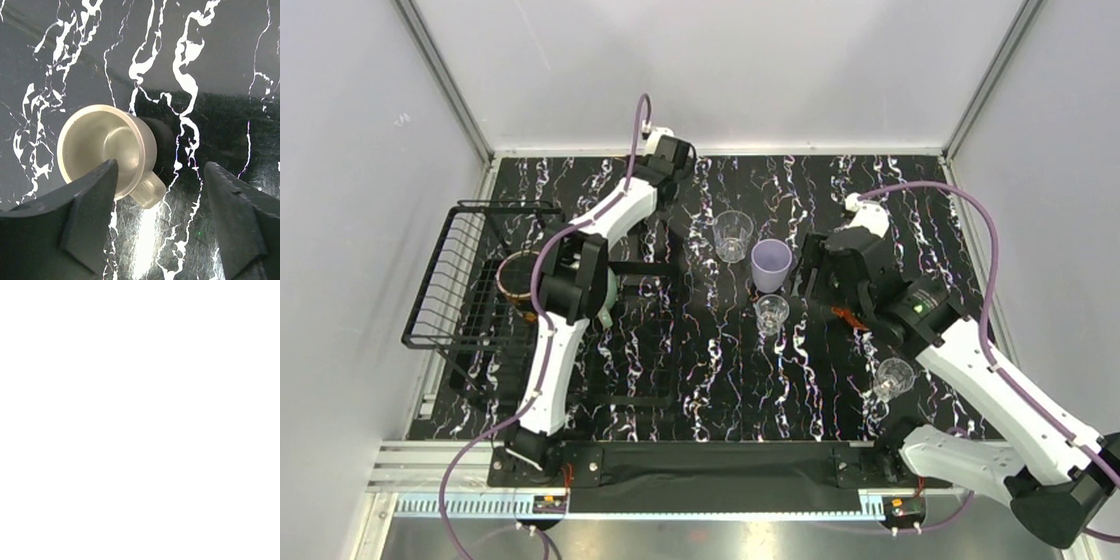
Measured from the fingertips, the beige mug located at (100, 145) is 2.9 inches away.
